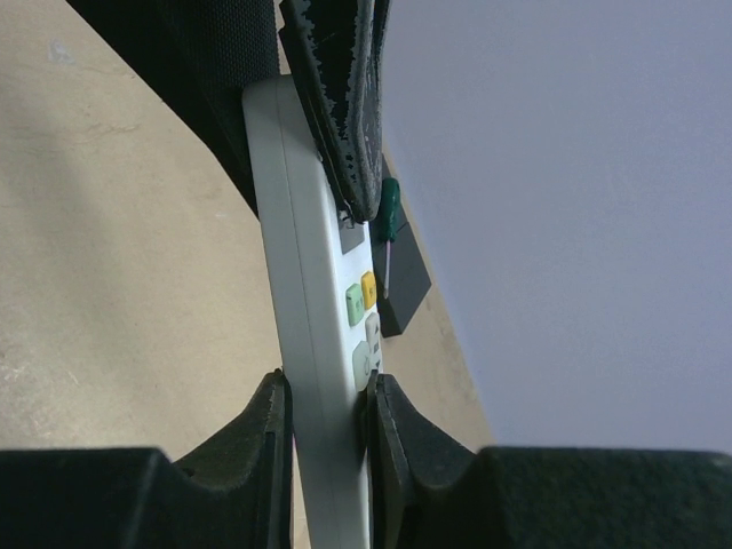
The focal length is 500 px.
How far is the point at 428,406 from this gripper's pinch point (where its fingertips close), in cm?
54.9

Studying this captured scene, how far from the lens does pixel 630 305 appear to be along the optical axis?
761 mm

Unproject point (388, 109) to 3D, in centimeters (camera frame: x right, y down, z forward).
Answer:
(3.4, -26.1, 79.1)

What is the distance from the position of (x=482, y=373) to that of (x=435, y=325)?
17.8 cm

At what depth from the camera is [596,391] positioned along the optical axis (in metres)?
0.822

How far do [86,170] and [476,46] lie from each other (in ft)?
1.967

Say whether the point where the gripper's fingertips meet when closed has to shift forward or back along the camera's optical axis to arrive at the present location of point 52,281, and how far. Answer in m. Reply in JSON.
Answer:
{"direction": "forward", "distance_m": 0.110}

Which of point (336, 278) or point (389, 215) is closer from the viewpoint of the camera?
point (336, 278)

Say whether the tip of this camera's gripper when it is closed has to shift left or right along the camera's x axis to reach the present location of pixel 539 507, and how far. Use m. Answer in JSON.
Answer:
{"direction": "right", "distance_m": 0.021}

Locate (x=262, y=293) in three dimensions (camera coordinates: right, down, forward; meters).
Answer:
(-0.088, 0.016, 0.415)

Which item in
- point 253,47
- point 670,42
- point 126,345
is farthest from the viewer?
point 670,42

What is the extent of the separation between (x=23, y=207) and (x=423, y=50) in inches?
24.96

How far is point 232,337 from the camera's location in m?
0.370

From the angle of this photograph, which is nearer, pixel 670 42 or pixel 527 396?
pixel 670 42

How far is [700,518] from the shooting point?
0.106 ft

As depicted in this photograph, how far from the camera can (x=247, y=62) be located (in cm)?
11.3

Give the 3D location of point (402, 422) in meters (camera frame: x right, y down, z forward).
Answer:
(0.007, 0.029, 0.097)

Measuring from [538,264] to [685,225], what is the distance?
19.9 cm

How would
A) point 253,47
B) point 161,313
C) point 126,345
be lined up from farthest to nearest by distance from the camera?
point 161,313 → point 126,345 → point 253,47

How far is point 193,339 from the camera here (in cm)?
33.7

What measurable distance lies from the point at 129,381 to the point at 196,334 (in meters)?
0.063

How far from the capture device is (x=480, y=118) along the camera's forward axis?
750 mm

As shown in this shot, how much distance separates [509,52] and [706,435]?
0.648m

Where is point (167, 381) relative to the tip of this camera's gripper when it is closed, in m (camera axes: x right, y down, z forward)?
(-0.117, 0.040, 0.161)

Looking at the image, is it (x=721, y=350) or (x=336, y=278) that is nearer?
(x=336, y=278)

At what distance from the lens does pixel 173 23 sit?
0.327ft

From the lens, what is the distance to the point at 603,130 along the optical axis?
70.1cm
